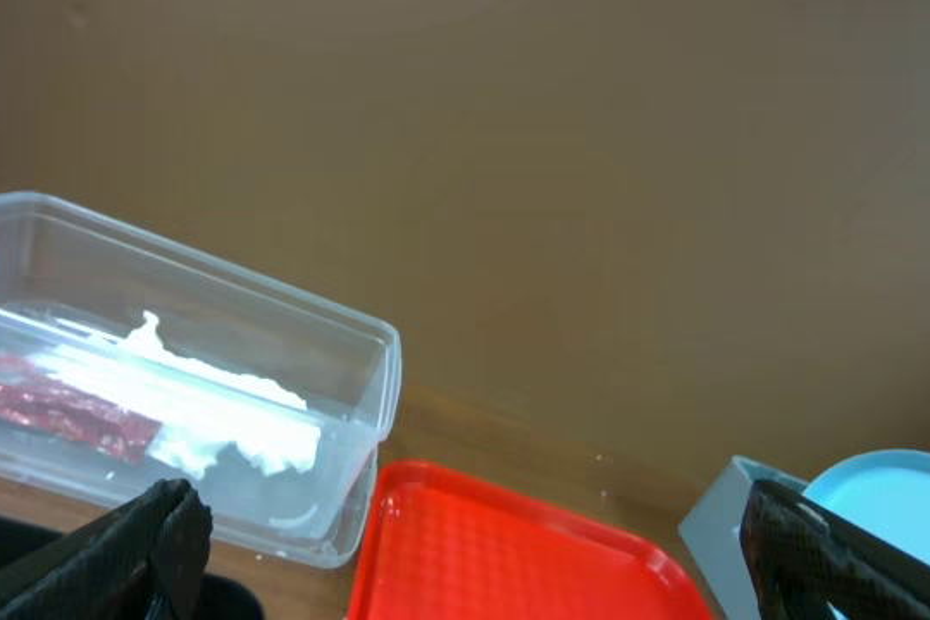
- What's the hand-relative offset to the red tray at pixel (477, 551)? Use centimeters.
- Right 0.2 centimetres, then down 28.6 centimetres, then forward 23.6 centimetres
- What's the along-axis gap between the gripper tips and the red wrapper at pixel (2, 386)? Use centimeters.
- 21.9 centimetres
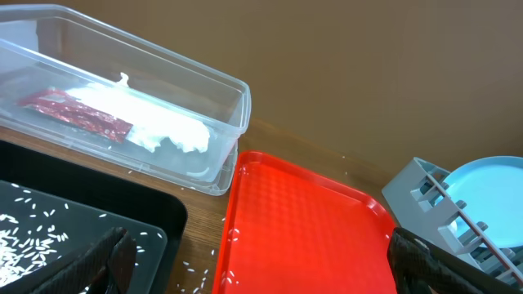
- What's the along-axis gap between the gripper tips and the black tray at pixel (33, 170)? Use centimeters.
- 14.6 centimetres
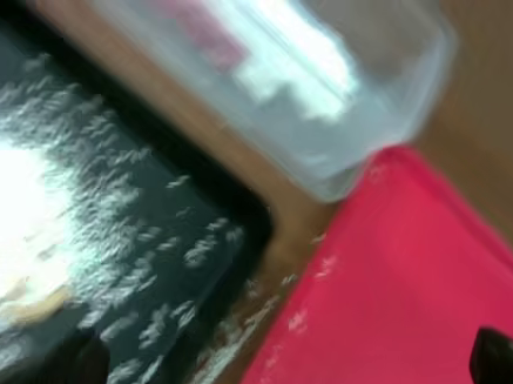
- What's the along-axis gap between the gripper tips and the red tray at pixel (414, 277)? Use centimeters.
- 24.2 centimetres
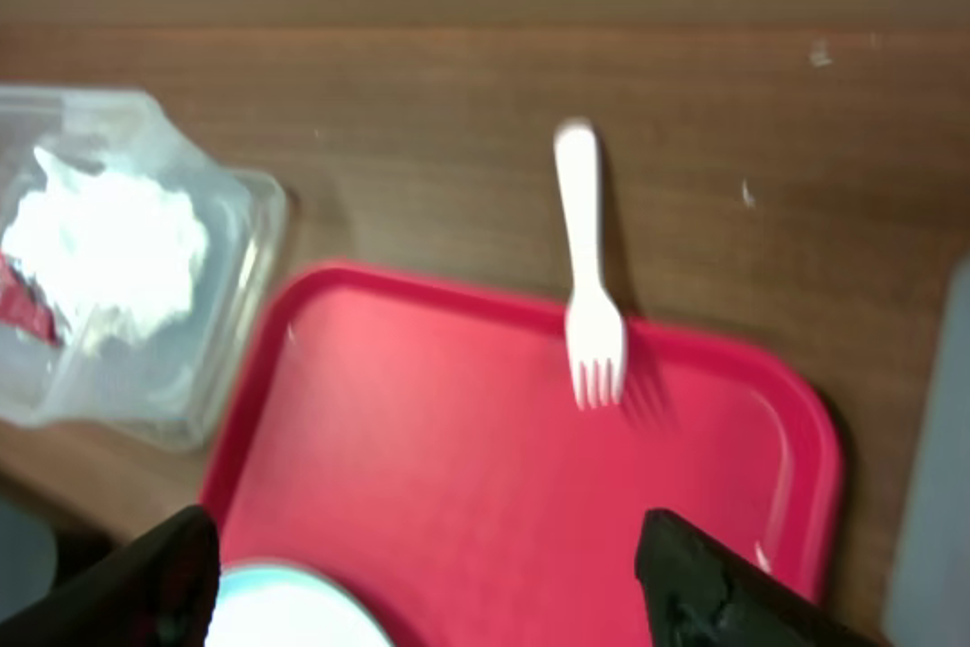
- What's the along-axis gap between the gripper tips and the red tray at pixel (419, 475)? Use centimeters.
- 17.7 centimetres
